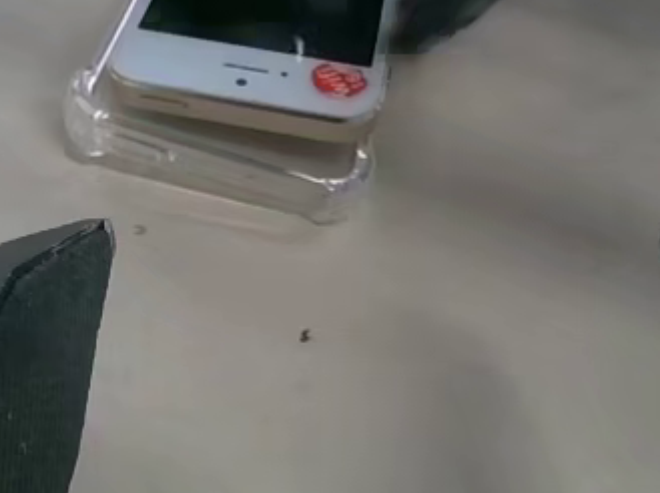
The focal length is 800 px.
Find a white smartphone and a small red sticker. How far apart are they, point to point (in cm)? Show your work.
White smartphone: at (255, 25), depth ≈ 16.5 cm
Small red sticker: at (332, 79), depth ≈ 15.6 cm
Difference in the image plane ≈ 2.0 cm
Depth difference = 16.5 - 15.6 = 0.9 cm
Straight-line distance = √(difference in the image plane² + depth difference²) = √(2.0² + 0.9²) = 2.2 cm
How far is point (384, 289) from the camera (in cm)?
14.4
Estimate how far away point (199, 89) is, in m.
0.150
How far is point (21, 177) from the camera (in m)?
0.146
